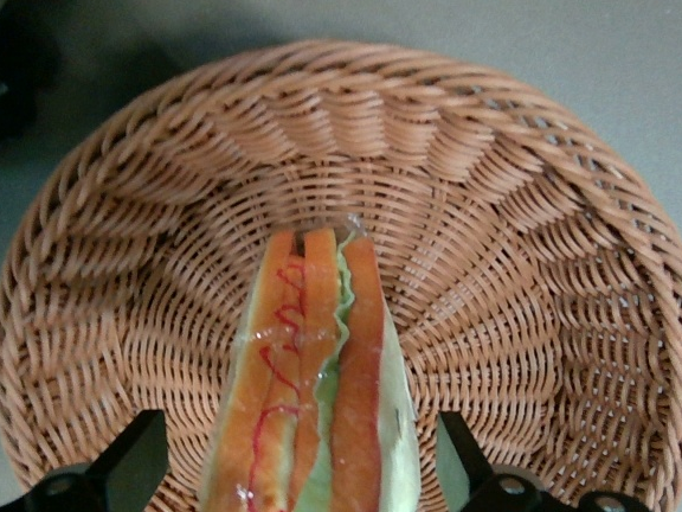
What is the distance between pixel <118, 465> and pixel <95, 289>, measured point to point in mm? Answer in a sentence.

The distance is about 110 millimetres.

What is the distance between pixel <648, 305> and pixel <313, 2>, measured point to point in mm? Answer in a sentence.

The distance is about 181 millimetres.

What is the distance between pixel <525, 229> and pixel <555, 383>, measured point to point in mm? Answer in a sentence.

The distance is about 84 millimetres.

Judge whether pixel <313, 2> lies more than 450 millimetres away from the camera.

No.

Distance of pixel <24, 372> from the lens in mm? Answer in a sentence.

It's roughly 192 millimetres from the lens.

In terms of depth, which comes first from the camera: pixel <118, 465> or pixel <648, 305>? Answer in a sentence.

Pixel <118, 465> is nearer the lens.

Is the gap between the camera and pixel <95, 289> smaller than 330 millimetres?

Yes.

